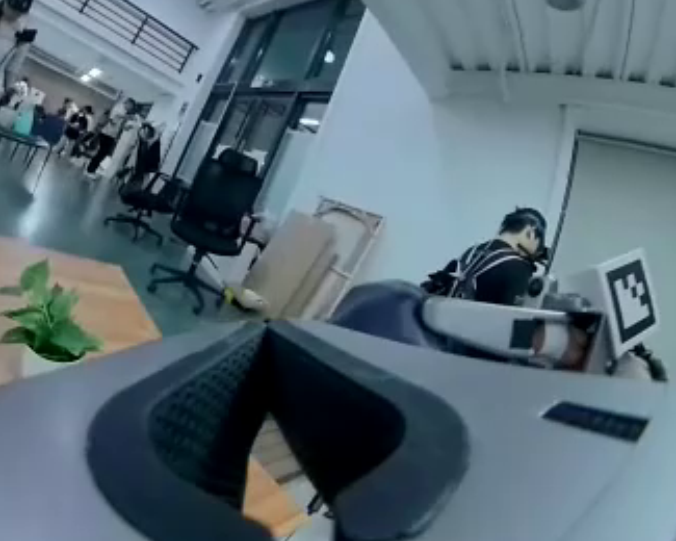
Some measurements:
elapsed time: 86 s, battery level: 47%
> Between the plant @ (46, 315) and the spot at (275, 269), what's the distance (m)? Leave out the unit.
2.65
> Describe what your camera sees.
Beyond the dark gripper jaws there is a leafy plant on a wooden surface, black office chairs, boards leaning on a white wall, a person in black beside a black-and-white square marker, and more people in the distance.
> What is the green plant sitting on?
A wooden tabletop
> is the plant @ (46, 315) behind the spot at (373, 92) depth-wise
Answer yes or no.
no
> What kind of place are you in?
A large indoor workspace
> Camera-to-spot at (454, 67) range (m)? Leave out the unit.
2.44
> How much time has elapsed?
86 s
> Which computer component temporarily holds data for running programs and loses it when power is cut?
RAM
